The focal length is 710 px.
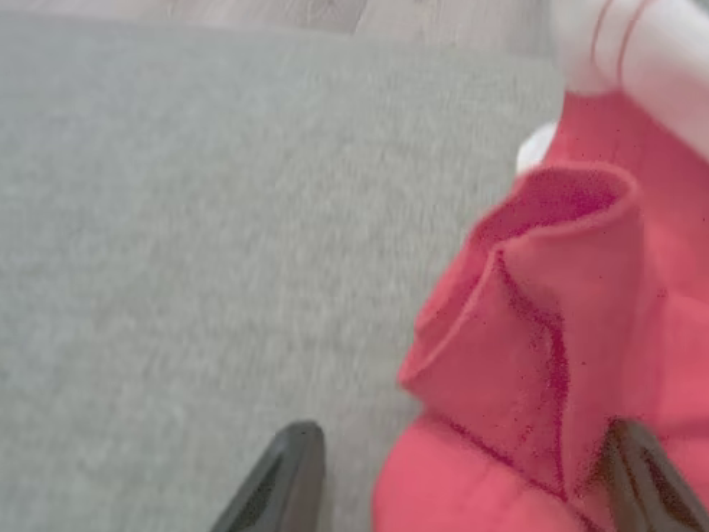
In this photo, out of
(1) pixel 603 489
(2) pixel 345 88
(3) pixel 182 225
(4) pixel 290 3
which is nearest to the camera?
(1) pixel 603 489

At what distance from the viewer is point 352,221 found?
6.05 inches

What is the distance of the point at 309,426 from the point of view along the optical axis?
0.102 m

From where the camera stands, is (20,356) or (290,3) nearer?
(20,356)

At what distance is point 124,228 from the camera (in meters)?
0.155

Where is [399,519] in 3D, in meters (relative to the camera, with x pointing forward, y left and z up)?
(0.092, -0.006, -0.034)

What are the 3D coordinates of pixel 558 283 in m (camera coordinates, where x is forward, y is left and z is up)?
(0.089, -0.026, -0.002)

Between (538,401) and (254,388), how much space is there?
4.8 cm

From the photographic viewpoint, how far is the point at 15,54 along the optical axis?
0.221m

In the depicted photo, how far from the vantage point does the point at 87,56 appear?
0.717 ft

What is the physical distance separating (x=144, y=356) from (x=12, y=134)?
87mm

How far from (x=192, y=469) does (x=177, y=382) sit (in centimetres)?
1.8

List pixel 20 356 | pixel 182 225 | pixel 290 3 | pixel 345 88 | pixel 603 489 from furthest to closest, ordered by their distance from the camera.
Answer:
pixel 290 3, pixel 345 88, pixel 182 225, pixel 20 356, pixel 603 489

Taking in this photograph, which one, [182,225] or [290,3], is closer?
[182,225]

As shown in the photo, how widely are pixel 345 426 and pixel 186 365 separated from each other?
0.100 feet

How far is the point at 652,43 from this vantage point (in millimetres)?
115

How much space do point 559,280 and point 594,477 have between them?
31 millimetres

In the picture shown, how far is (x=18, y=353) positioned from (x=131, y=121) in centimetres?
7.8

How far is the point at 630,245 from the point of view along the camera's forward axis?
9.0 centimetres

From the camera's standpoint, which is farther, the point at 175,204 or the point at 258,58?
the point at 258,58

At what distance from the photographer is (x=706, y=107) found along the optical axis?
0.112m

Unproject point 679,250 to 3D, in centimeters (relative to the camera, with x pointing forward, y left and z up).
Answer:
(11.8, -5.6, 0.3)

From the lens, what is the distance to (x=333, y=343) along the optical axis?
0.414ft
